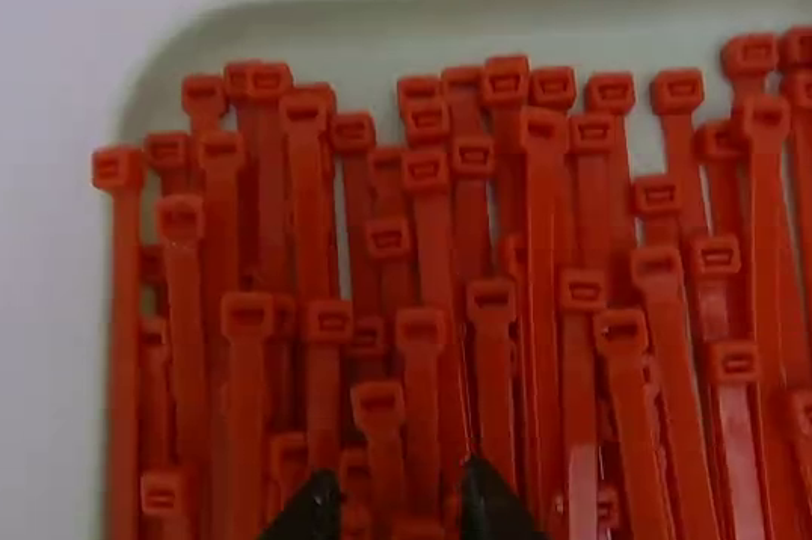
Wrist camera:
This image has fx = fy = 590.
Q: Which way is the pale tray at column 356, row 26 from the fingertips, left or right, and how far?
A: Left 1.0 cm.
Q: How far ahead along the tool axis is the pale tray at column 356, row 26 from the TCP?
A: 7.0 cm.
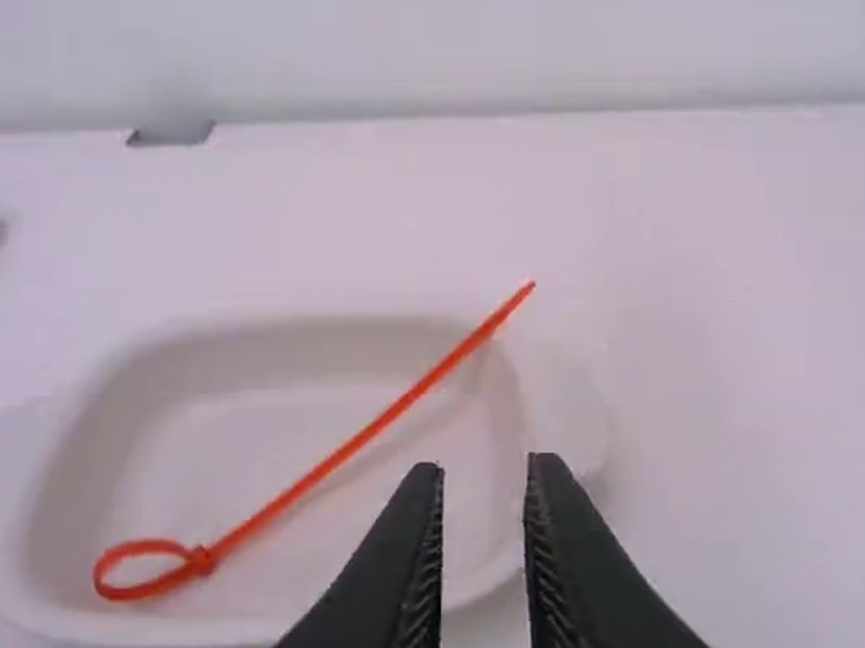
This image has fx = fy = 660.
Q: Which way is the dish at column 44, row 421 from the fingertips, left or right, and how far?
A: Left 17.4 cm.
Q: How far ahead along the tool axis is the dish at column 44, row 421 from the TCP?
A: 13.1 cm.
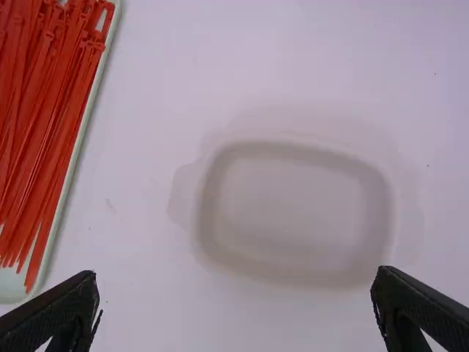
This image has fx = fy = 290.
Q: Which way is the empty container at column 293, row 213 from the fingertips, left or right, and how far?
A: Right 6.1 cm.
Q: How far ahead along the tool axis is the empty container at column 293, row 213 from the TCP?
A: 19.3 cm.
